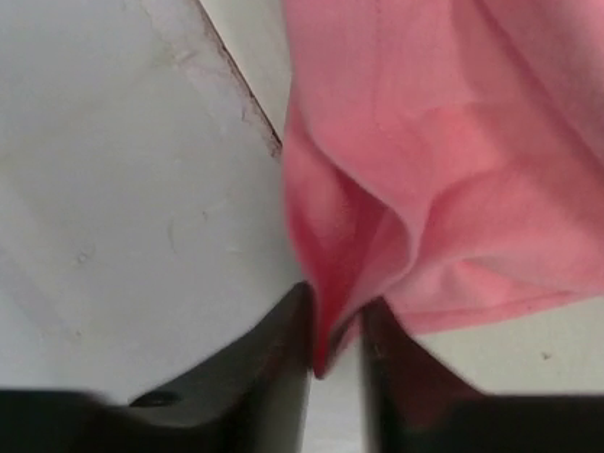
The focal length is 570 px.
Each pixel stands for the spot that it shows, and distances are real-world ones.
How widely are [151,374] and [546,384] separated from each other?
123 mm

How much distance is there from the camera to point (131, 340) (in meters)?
0.18

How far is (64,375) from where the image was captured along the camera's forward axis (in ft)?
0.66

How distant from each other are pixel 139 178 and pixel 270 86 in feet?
0.15

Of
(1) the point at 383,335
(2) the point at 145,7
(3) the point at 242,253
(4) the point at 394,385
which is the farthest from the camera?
(3) the point at 242,253

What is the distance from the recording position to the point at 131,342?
18.5 centimetres

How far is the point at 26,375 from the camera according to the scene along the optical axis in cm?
20.7

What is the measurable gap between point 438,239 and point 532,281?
2.8 cm

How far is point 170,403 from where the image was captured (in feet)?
0.25

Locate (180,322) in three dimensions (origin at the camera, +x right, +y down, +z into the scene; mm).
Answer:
(-36, 29, 176)

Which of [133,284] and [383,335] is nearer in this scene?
[383,335]

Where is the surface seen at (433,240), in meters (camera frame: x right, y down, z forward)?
(0.031, 0.003, 0.132)

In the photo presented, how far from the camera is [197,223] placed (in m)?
0.16

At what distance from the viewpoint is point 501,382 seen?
15.6 cm

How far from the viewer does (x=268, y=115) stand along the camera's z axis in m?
0.14

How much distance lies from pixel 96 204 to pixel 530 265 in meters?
0.12

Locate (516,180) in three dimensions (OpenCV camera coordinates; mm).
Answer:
(50, -11, 128)

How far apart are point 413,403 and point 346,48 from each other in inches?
2.91

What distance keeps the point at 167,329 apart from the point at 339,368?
0.05m

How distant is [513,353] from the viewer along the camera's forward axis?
15.2 cm

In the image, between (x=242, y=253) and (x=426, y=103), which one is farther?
(x=242, y=253)

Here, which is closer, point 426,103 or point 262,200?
point 426,103

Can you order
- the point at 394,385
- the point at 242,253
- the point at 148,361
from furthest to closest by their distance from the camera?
the point at 148,361
the point at 242,253
the point at 394,385
